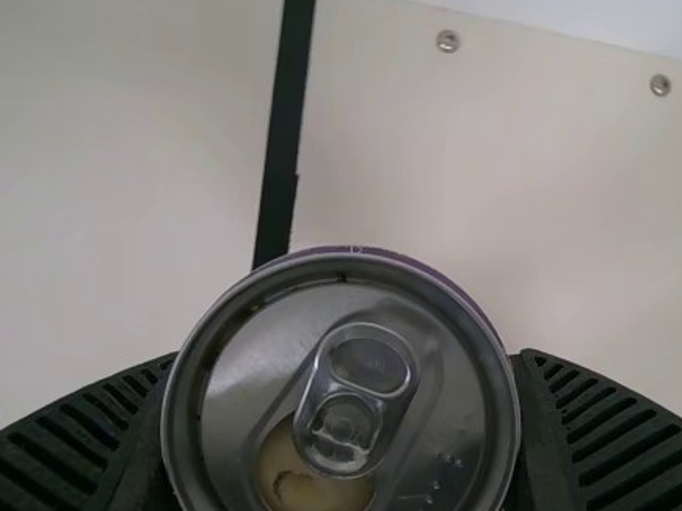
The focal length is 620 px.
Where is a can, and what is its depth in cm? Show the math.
Position in the image: (341, 411)
Endpoints: (162, 425), (519, 425)
Apparent size = 519 - 162 = 357 px
Real size ~ 5.4 cm
Distance = focal length * real size / apparent size = 620 * 5.4 / 357 = 9.4 cm
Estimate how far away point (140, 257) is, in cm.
33.1
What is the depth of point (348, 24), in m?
0.355
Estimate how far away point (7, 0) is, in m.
0.325
